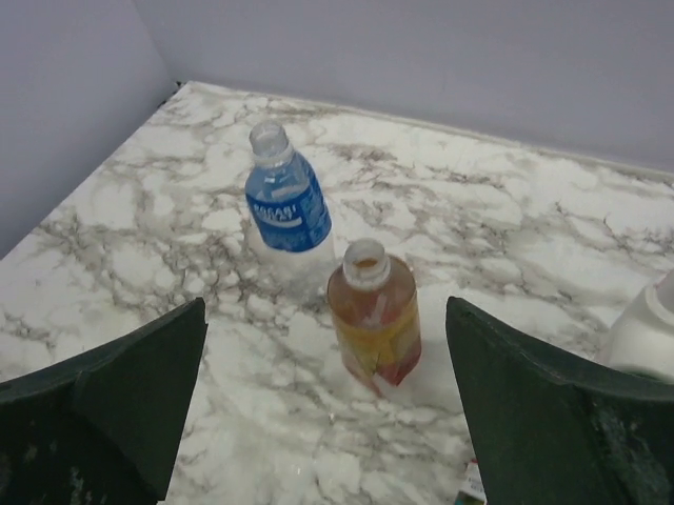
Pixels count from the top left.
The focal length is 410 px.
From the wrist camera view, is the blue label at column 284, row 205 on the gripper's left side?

yes

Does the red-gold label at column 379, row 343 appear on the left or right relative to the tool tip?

From what I can see, right.

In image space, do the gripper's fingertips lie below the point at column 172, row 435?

No.

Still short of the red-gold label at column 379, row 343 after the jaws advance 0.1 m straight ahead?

no

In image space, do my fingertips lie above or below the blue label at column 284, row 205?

In the 2D image, the fingertips are below the blue label at column 284, row 205.

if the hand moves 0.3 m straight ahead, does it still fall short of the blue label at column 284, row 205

no

